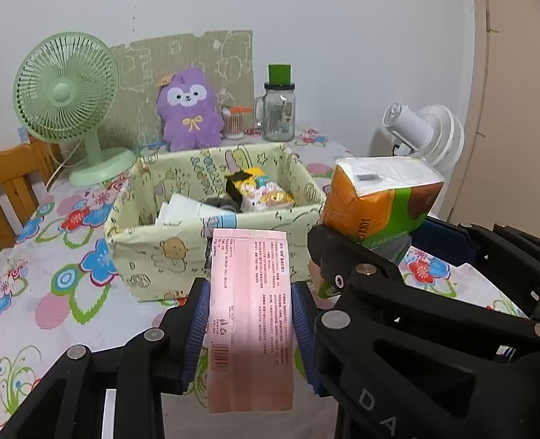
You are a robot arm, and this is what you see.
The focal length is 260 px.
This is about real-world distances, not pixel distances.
The direct distance between the spot at pixel 96,175 and the spot at pixel 303,394 works out to 53.2cm.
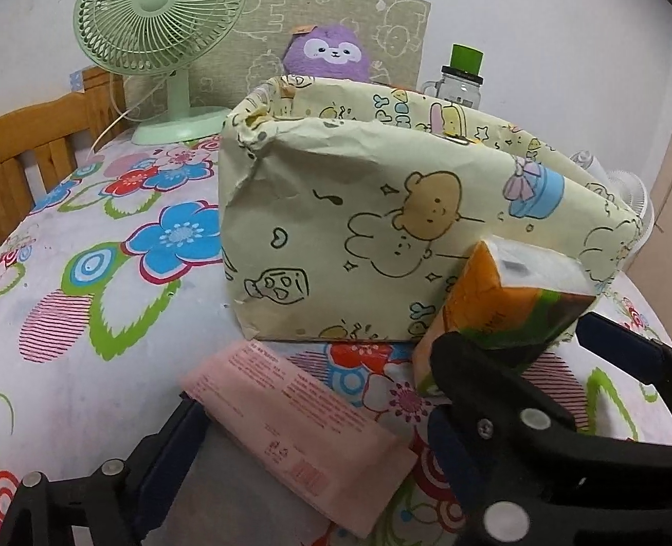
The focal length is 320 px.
The direct distance between the spot at pixel 297,266 and the spot at pixel 235,226 works out to 2.5cm.
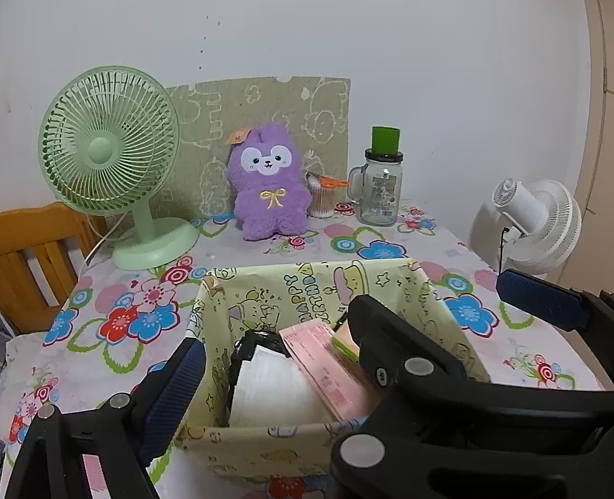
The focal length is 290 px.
The direct distance between the spot at pixel 302,449 and the spot at pixel 230,308 works out to 14.8cm.
